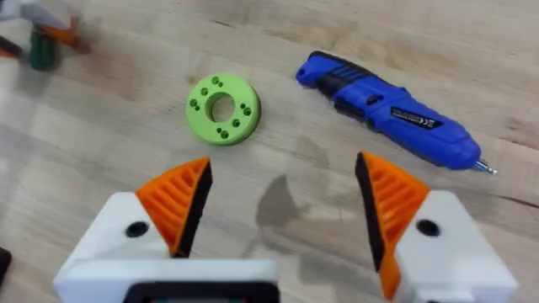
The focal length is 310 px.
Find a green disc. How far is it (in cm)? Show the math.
Pixel: (225, 133)
Edges: (186, 108), (259, 108)
Apparent span = 259 - 186 = 73 px
Physical span: about 9.0 cm
Distance = focal length * physical span / apparent span = 310 * 9.0 / 73 = 38.2 cm
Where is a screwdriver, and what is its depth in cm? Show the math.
Pixel: (376, 102)
Edges: (305, 62), (489, 166)
Apparent span = sqrt((489 - 305)^2 + (166 - 62)^2) = 211 px
Physical span: about 22.7 cm
Distance = focal length * physical span / apparent span = 310 * 22.7 / 211 = 33.4 cm
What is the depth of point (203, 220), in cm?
37.4
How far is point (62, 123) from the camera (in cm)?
42.6
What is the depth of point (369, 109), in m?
0.33
